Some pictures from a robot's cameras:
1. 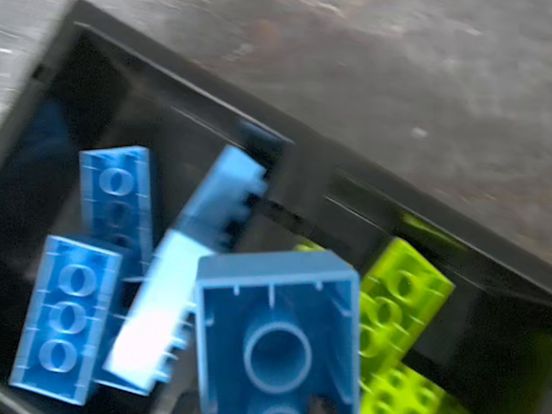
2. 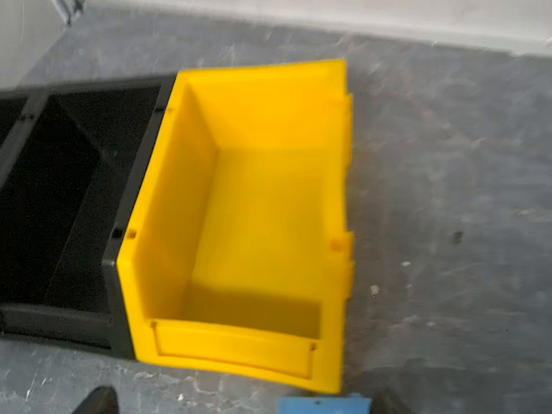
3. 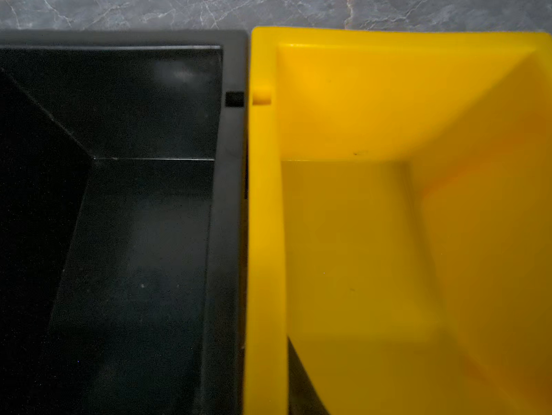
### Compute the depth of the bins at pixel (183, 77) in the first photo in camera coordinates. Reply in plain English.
The bins at pixel (183, 77) in the first photo sits 17.8 centimeters from the camera.

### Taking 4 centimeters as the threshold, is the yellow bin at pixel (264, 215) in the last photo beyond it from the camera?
Yes

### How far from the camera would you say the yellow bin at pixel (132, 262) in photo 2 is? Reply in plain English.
From the lens, the yellow bin at pixel (132, 262) in photo 2 is about 20.6 centimeters away.

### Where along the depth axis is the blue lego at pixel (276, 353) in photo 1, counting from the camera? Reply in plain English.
The camera is separated from the blue lego at pixel (276, 353) in photo 1 by 8.7 centimeters.

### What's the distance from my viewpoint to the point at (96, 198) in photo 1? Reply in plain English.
From where the picture was taken, the point at (96, 198) in photo 1 is about 23.3 centimeters away.

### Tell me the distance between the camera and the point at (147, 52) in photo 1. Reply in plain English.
Relative to the camera, the point at (147, 52) in photo 1 sits at a depth of 17.9 centimeters.

